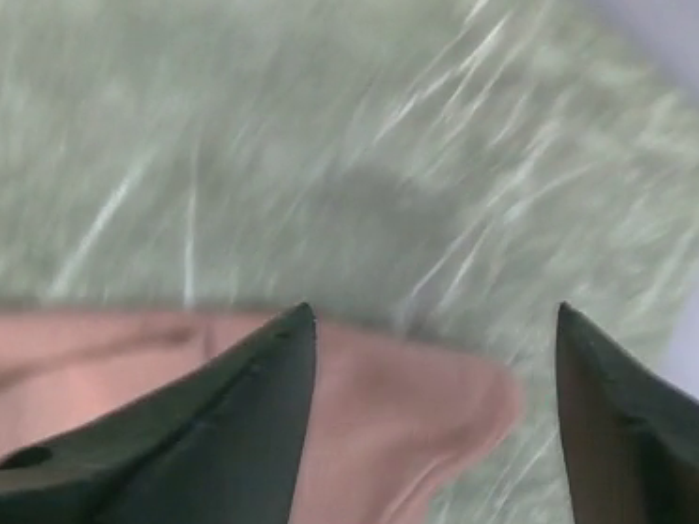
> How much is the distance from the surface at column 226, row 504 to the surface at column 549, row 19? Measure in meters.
0.190 m
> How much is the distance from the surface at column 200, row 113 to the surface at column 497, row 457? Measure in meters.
0.171 m
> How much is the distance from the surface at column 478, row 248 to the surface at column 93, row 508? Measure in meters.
0.190 m
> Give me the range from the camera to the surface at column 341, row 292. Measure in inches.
8.8 in
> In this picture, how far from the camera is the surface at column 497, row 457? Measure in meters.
0.279 m
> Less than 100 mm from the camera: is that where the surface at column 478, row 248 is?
nope
